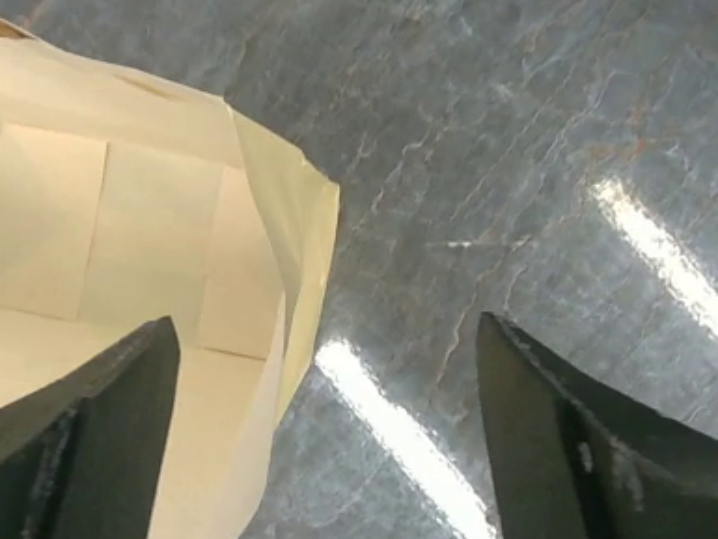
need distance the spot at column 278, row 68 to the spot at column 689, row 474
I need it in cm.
approx. 38.3 centimeters
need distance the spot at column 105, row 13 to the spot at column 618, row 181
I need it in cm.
approx. 31.5 centimeters
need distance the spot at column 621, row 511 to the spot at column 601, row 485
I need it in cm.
approx. 0.6 centimeters
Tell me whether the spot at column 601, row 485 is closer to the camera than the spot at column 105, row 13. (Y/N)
Y
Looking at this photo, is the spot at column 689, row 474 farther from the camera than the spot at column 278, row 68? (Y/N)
N
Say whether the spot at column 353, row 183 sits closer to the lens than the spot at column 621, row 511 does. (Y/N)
N
